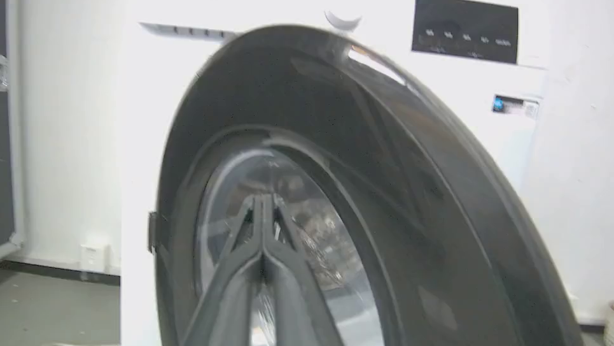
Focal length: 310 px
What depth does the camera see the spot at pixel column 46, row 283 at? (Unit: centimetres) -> 98.4
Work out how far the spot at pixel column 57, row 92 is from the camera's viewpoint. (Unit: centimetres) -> 91.4
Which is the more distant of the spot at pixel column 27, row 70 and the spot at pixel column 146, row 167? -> spot at pixel column 27, row 70
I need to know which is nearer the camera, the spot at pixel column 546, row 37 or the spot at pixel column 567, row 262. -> spot at pixel column 546, row 37
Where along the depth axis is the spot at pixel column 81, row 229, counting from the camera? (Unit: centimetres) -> 99.6
